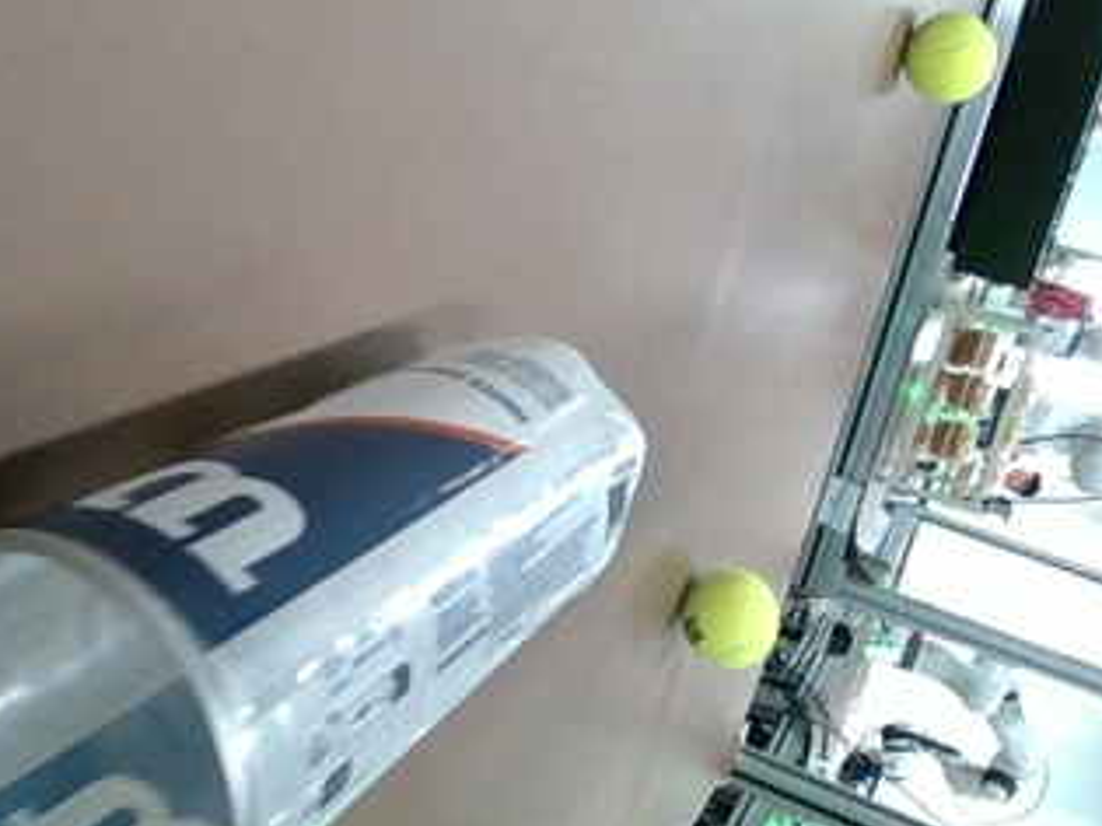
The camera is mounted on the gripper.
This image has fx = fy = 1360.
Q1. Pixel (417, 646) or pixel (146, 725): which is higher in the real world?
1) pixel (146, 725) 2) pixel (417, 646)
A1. 2

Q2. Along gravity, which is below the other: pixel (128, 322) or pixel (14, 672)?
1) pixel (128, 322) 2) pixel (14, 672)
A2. 1

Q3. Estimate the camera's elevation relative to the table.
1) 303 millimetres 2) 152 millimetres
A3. 2

